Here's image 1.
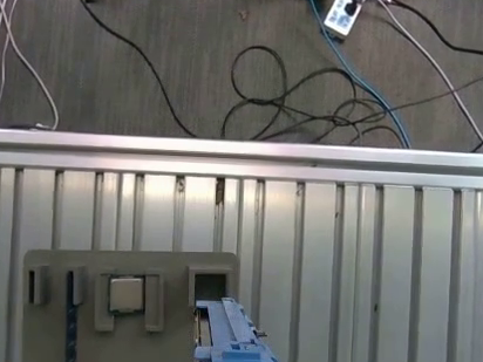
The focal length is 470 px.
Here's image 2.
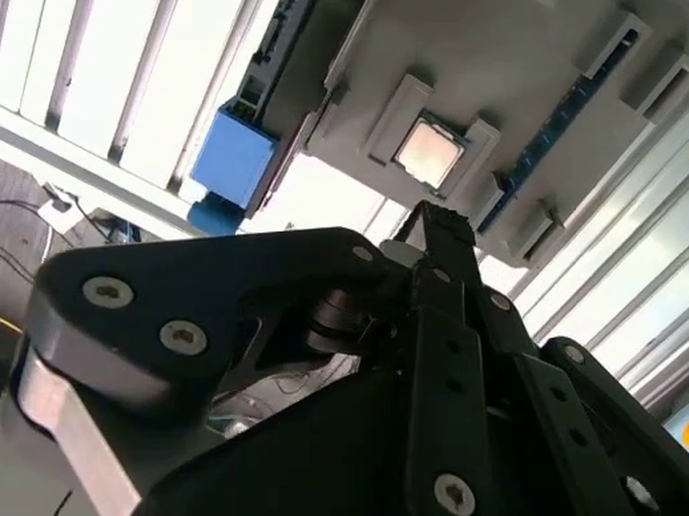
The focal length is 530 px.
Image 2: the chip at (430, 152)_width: 3.1 centimetres
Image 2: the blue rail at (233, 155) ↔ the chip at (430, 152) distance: 16.4 centimetres
